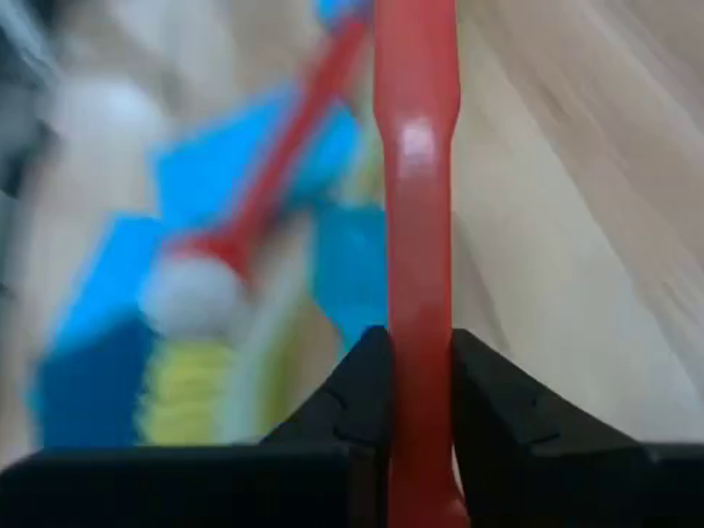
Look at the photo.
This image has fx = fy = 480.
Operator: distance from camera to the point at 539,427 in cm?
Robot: 6.1
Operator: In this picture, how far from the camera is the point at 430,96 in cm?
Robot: 9.6
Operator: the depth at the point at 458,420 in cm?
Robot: 8.7
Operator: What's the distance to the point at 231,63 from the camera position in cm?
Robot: 29.6
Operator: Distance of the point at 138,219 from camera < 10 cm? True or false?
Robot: False
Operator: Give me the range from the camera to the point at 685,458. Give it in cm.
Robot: 3.3
